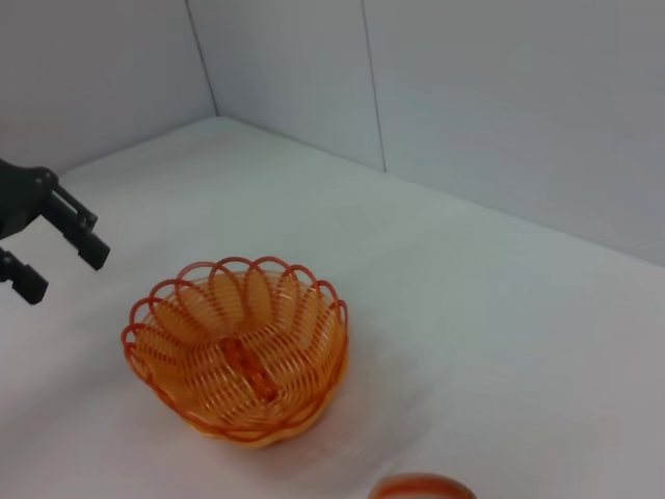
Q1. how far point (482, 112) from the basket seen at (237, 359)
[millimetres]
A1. 285

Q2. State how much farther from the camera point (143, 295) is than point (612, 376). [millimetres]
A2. 166

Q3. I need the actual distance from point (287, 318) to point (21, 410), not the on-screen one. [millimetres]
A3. 195

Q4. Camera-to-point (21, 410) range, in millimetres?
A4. 444

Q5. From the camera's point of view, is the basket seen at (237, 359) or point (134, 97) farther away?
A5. point (134, 97)

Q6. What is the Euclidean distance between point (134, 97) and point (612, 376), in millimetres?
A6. 720

